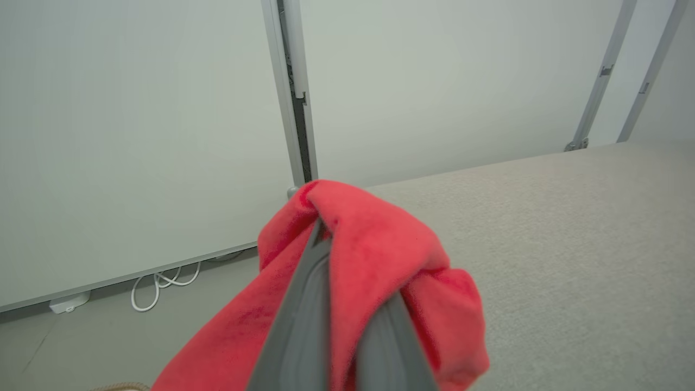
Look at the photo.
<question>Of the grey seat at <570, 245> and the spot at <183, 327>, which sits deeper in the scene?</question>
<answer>the spot at <183, 327></answer>
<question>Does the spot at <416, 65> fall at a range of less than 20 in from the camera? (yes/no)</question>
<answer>no</answer>
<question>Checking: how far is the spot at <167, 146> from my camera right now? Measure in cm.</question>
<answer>61.3 cm from the camera.</answer>
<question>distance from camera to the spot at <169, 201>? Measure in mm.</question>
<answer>It's roughly 678 mm from the lens.</answer>
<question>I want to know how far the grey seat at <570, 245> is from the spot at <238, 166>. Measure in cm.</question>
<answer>69.5 cm or so.</answer>
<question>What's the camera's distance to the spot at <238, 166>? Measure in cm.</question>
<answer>It's roughly 69.5 cm from the lens.</answer>
